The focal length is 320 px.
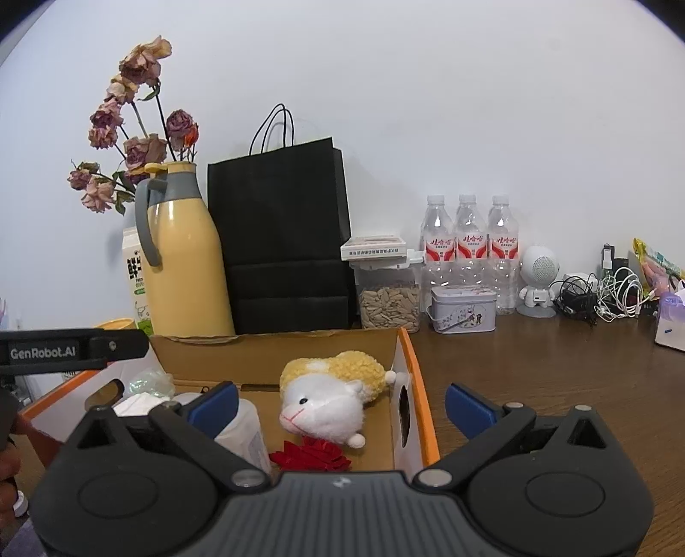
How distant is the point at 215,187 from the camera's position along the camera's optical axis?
0.528 m

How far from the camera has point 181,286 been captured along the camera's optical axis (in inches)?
16.60

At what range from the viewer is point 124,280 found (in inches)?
28.91

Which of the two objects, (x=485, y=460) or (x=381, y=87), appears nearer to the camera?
(x=485, y=460)

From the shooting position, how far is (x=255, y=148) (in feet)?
1.934

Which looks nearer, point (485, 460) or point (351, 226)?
point (485, 460)

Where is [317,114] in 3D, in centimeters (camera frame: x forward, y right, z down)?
(55.6, -5.1, -39.3)

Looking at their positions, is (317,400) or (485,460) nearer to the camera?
(485,460)

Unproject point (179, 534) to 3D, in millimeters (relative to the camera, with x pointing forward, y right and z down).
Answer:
(37, -26, 36)

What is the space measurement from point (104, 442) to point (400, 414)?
22.5 centimetres

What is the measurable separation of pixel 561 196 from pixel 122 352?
2.415 feet

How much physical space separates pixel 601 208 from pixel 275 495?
2.550 feet

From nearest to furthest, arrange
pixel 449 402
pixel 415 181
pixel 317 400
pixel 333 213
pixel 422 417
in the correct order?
pixel 449 402, pixel 422 417, pixel 317 400, pixel 333 213, pixel 415 181

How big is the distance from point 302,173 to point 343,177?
9.7 cm

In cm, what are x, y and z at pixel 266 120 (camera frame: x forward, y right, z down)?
(56.4, -16.0, -39.1)

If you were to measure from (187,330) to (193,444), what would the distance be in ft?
1.387

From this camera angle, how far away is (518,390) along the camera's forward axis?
0.307m

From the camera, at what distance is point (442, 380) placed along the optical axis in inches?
14.06

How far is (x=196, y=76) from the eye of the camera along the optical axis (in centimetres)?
55.5

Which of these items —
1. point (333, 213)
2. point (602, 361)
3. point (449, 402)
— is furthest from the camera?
point (333, 213)

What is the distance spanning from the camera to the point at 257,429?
0.561ft

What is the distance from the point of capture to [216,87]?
560 millimetres

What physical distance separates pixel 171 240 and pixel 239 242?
0.510ft
